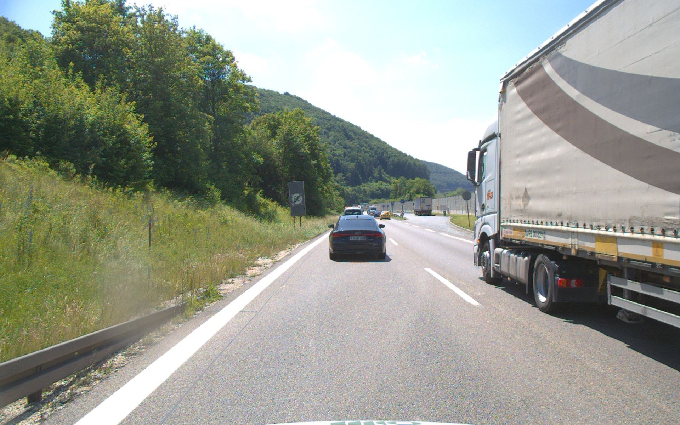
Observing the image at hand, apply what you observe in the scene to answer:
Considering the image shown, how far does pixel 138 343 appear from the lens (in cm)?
676

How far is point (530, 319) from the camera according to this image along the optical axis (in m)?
8.39

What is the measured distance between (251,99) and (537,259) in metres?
44.3

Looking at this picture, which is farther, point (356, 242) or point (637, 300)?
point (356, 242)

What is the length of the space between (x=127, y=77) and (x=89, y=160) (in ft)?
37.4

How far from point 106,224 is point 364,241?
759cm

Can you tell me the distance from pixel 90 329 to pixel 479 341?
447 centimetres

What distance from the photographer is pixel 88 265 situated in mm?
12813

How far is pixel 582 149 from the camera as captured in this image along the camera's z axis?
7621mm

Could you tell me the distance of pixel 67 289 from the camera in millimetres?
9960

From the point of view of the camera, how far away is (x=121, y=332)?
6389mm

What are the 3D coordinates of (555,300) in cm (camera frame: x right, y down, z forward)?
(322, 133, 876)

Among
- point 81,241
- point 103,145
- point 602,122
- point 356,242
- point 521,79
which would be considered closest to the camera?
point 602,122

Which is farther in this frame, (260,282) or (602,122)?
(260,282)

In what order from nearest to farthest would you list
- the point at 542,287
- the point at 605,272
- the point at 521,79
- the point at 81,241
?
the point at 605,272
the point at 542,287
the point at 521,79
the point at 81,241

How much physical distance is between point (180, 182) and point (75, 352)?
32831 mm

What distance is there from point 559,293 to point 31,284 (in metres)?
8.78

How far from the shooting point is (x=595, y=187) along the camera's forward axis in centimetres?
727

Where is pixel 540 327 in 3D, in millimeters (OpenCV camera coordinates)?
(2666, 1542, 7795)

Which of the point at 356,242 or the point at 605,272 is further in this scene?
the point at 356,242

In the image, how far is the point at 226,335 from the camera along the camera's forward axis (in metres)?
7.15

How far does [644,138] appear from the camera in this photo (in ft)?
20.2

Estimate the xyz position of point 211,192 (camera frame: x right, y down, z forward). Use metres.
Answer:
(-8.95, -1.03, 38.17)
